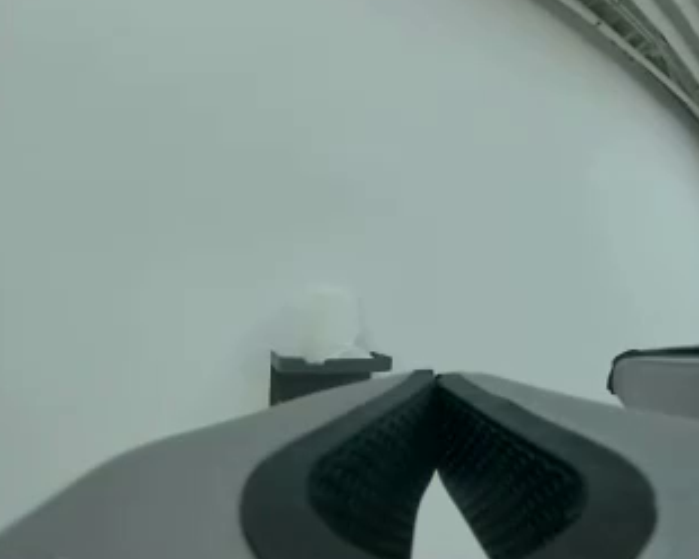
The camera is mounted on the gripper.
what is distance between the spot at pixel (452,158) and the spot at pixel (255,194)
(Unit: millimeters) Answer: Best guess: 433 mm.
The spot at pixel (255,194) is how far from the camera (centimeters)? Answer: Maybe 57.2 cm.
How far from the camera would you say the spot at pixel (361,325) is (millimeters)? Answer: About 614 mm.
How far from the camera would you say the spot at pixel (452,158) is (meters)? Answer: I'd estimate 0.710 m.
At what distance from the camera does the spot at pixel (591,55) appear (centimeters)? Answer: About 104.6 cm from the camera.
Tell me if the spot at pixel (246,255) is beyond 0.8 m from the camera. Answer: no
